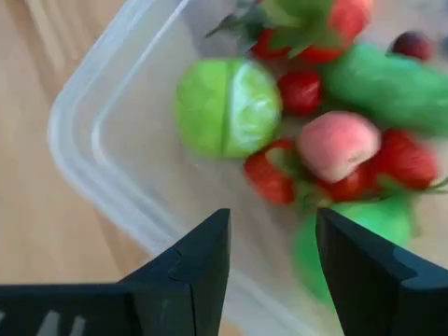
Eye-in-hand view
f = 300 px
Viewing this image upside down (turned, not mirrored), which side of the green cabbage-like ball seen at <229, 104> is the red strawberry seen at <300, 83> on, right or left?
left
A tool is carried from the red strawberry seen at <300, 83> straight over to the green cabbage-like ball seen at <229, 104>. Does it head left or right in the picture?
left
